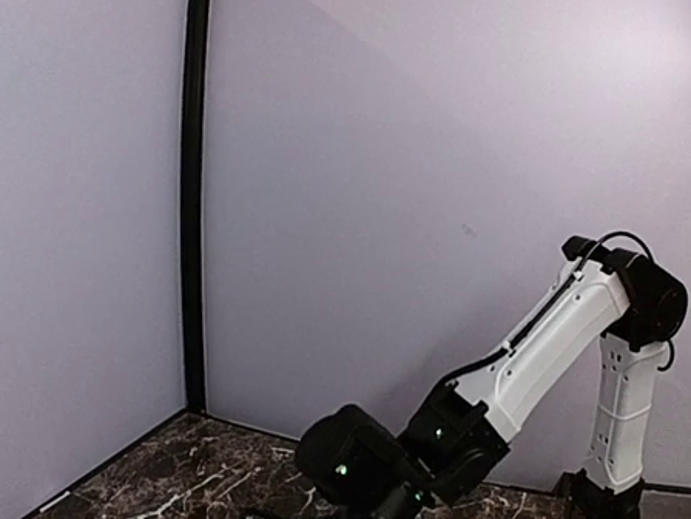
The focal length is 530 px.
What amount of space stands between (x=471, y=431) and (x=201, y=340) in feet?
2.407

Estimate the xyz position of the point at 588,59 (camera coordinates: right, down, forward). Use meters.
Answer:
(0.357, -0.299, 0.691)

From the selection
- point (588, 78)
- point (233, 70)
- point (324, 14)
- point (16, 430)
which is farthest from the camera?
point (233, 70)

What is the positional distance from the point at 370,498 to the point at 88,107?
0.661 metres

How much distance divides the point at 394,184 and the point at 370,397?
373 mm

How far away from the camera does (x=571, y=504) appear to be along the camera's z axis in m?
0.716

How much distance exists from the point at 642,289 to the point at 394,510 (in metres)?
0.295

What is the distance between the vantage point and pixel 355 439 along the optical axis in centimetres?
39.5

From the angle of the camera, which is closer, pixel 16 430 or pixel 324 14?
pixel 16 430

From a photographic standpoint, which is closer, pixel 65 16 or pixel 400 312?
pixel 65 16

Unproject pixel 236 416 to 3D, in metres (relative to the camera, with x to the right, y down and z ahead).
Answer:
(-0.223, 0.319, 1.037)

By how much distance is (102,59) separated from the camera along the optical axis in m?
0.717

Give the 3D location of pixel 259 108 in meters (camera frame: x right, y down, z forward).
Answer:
(-0.149, -0.265, 0.899)

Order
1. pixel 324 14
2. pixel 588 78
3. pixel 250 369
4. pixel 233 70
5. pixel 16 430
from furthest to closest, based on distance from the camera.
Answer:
1. pixel 250 369
2. pixel 233 70
3. pixel 324 14
4. pixel 588 78
5. pixel 16 430

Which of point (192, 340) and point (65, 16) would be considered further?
point (192, 340)

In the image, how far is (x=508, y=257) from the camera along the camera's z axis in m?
0.791

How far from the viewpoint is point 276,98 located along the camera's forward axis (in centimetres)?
88.3

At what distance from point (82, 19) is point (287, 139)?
396 millimetres

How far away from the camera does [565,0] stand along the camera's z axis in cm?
68.3

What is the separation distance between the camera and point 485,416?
415mm

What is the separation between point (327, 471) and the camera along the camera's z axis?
38.1cm

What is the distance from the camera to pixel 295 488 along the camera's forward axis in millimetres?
751

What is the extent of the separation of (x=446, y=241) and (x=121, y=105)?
1.847ft
